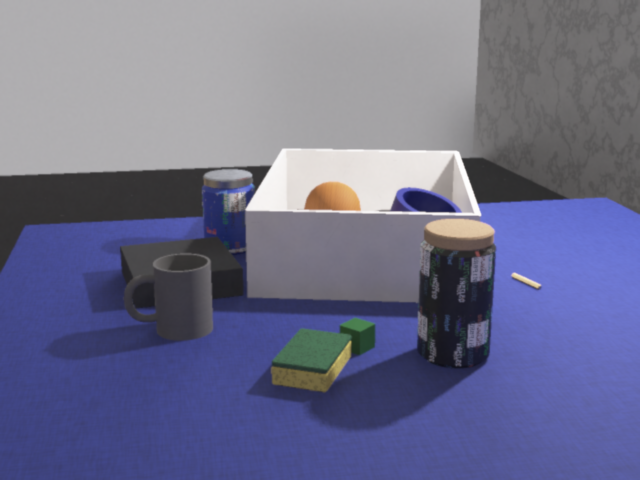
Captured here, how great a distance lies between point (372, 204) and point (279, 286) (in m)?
0.410

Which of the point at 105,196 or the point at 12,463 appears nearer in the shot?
the point at 12,463

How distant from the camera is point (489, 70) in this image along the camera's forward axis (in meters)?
5.892

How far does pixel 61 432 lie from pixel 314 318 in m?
0.366

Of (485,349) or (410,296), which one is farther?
(410,296)

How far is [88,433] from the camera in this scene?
2.677ft

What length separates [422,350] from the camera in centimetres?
96.1

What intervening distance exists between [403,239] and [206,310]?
0.885 ft

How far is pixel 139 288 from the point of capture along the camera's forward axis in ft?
3.638

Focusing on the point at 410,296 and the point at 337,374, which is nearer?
the point at 337,374

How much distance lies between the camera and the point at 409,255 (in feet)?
3.671

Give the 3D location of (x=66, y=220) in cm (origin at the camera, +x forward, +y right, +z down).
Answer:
(457.4, -133.5, -10.3)

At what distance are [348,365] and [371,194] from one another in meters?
0.592

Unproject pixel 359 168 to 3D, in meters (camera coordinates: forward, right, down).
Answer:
(1.492, 0.068, -0.123)

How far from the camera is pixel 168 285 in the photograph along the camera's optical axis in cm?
100.1

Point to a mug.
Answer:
(177, 297)

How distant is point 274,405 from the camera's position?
86.8 centimetres

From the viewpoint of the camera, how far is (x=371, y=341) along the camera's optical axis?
0.993 m
